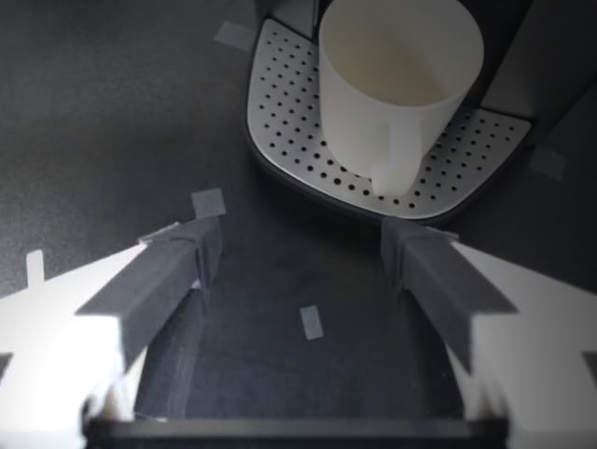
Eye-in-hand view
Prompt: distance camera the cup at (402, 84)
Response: 364 millimeters

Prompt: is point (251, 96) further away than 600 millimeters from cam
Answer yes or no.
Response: no

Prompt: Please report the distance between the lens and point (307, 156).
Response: 359 millimeters

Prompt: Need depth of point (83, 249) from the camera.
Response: 364 millimeters

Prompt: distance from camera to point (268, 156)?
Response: 357 millimeters

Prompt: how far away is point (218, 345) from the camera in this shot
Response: 344 millimeters

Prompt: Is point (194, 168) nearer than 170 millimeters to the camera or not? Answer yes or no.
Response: no

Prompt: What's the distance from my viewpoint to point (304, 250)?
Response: 370 millimeters

